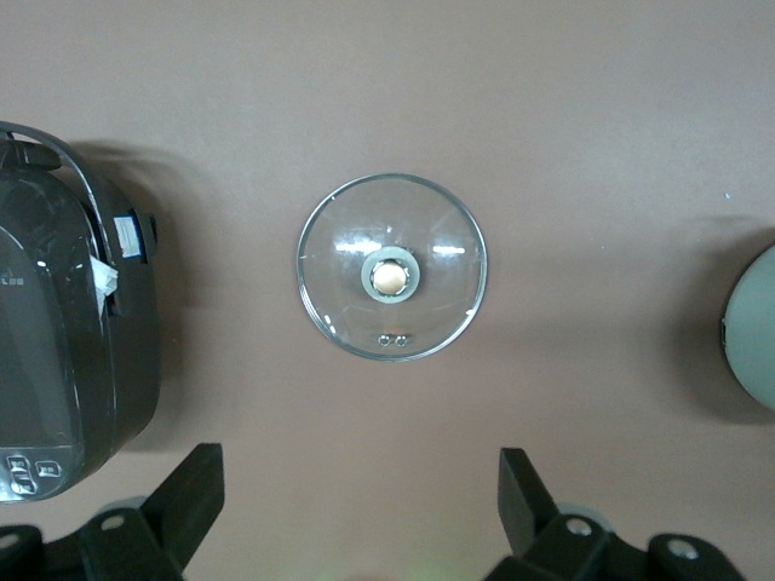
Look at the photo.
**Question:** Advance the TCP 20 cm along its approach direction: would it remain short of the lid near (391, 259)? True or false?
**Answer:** True

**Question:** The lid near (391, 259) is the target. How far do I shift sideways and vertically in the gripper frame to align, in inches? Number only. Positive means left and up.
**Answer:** -0.4, 2.8

